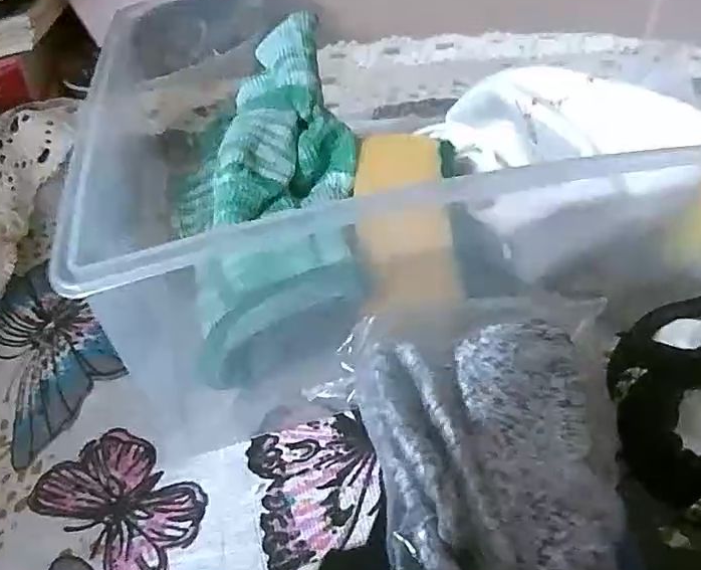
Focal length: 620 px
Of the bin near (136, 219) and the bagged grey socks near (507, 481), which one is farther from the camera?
bin
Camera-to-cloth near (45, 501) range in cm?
15.0
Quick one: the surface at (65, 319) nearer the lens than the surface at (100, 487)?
No.
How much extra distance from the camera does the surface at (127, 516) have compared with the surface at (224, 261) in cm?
2.9
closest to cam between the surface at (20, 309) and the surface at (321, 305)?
surface at (321, 305)
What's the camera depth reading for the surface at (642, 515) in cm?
9.3
